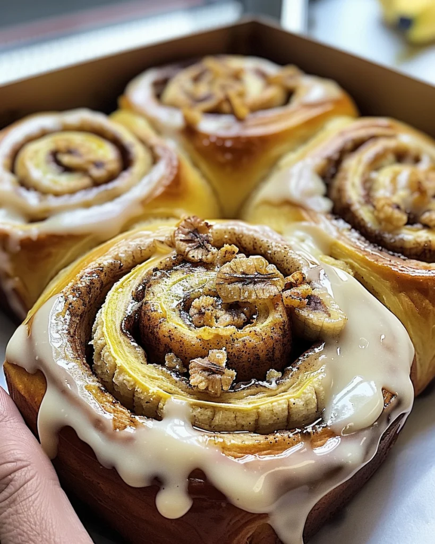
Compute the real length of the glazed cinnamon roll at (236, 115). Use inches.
Roughly 3.7 in
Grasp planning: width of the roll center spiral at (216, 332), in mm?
Roughly 65 mm
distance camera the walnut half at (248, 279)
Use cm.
Roughly 25.7 cm
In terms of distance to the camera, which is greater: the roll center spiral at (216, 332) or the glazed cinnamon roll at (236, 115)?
The glazed cinnamon roll
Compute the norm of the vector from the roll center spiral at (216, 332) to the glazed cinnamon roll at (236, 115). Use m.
Roughly 0.129 m
